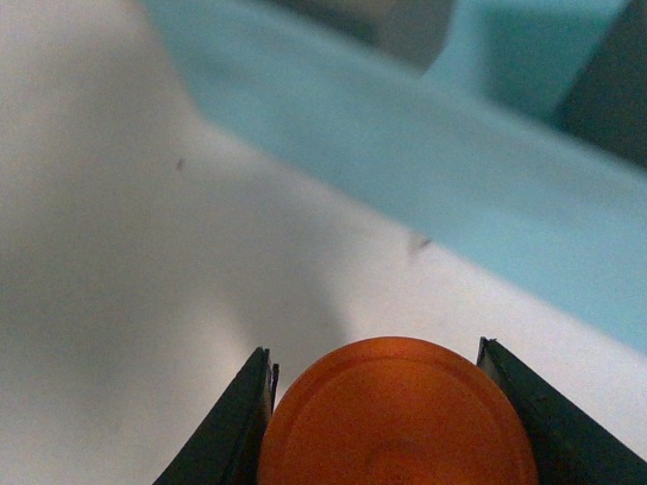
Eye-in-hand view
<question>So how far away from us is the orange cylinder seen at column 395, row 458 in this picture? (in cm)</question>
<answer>It's roughly 7.3 cm from the lens.</answer>
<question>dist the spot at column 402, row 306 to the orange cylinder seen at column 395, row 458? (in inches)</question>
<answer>approx 6.0 in</answer>
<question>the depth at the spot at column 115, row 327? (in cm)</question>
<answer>It's roughly 22.3 cm from the lens.</answer>
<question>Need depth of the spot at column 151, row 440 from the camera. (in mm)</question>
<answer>Estimated at 200 mm.</answer>
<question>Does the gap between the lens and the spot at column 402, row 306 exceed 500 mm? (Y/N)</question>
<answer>N.</answer>
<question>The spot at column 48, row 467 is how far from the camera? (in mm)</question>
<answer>196 mm from the camera.</answer>
